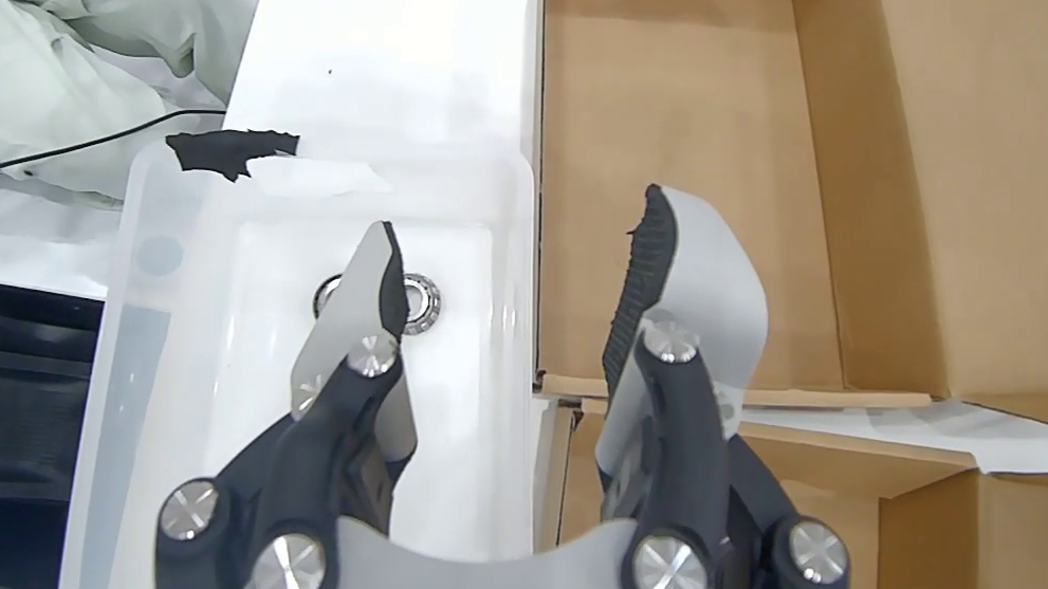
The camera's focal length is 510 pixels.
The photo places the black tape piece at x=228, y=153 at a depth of 248 millimetres.
